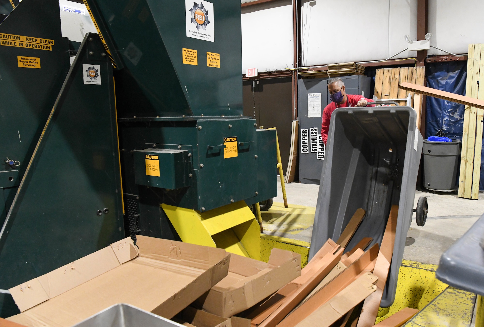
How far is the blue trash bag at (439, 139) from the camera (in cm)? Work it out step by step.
Edge pixels: (427, 139), (452, 139)
Actual size ≈ 36.3 cm
Size in the image = 452 − 427 = 25 px
Focal length ≈ 350 px
Distance = focal length × actual size ÷ size in the image = 350 × 36.3 ÷ 25 = 508.2 cm
